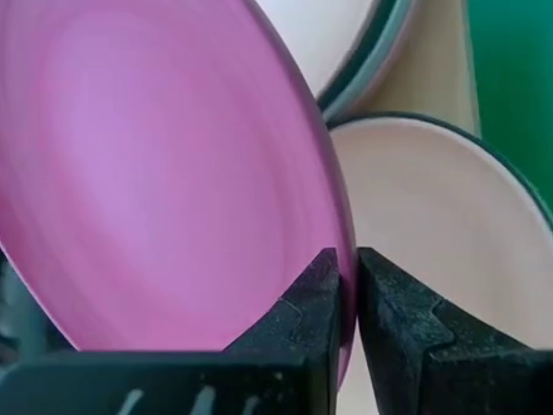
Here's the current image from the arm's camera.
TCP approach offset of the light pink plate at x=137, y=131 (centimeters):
6.2
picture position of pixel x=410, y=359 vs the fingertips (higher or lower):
lower
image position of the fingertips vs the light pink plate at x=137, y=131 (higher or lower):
lower
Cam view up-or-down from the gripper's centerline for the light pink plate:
up
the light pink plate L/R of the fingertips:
left
